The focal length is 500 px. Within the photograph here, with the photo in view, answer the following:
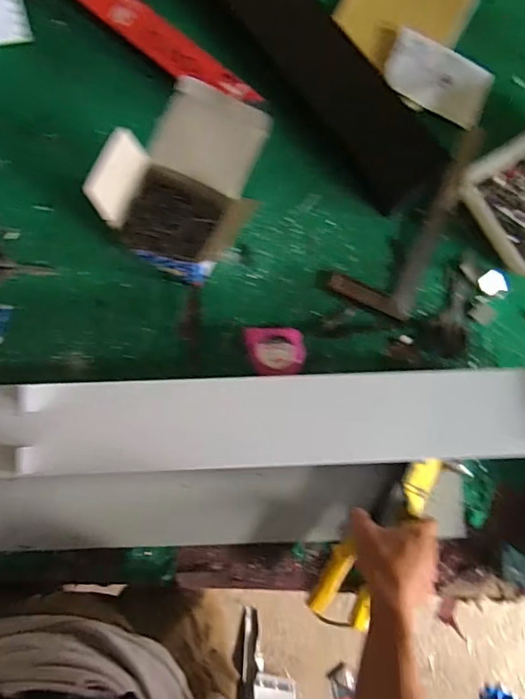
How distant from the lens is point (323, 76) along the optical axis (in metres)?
0.687

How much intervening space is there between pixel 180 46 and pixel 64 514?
615mm

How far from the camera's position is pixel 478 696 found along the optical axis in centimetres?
125.6

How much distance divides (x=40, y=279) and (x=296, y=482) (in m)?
0.418

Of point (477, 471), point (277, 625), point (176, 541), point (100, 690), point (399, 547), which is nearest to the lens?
point (100, 690)

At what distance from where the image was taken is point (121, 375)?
638 mm

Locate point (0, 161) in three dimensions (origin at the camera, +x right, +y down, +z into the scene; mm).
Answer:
(-348, -249, 666)

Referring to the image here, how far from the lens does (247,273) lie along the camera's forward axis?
67.7 centimetres

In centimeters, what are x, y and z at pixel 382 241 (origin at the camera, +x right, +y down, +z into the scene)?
(16.3, -14.7, 69.5)

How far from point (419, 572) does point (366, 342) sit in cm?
28.7

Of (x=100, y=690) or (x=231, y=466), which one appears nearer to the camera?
(x=100, y=690)

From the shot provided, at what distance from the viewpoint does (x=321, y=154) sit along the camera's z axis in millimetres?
709

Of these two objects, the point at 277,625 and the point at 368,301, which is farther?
the point at 277,625

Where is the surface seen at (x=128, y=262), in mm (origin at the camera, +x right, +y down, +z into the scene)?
(-174, -111, 650)

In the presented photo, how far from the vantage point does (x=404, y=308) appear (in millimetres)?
687

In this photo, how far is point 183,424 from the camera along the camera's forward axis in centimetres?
62.7

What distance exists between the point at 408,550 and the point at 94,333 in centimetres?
45.4

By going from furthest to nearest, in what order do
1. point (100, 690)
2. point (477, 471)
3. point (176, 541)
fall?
point (477, 471) > point (176, 541) > point (100, 690)

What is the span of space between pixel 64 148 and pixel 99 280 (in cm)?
19.2

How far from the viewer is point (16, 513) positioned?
0.591 meters

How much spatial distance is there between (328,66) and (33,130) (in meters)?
0.405

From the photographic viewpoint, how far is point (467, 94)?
73.7 centimetres
